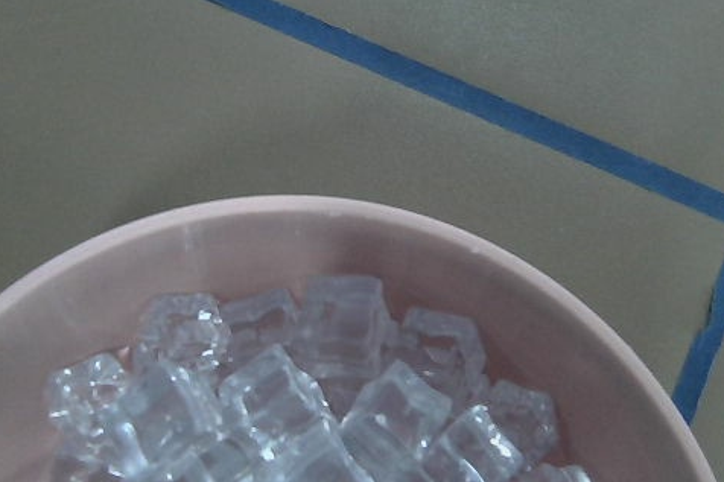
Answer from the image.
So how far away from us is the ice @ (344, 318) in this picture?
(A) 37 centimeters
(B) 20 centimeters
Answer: B
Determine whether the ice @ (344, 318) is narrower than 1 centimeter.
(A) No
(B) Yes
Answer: A
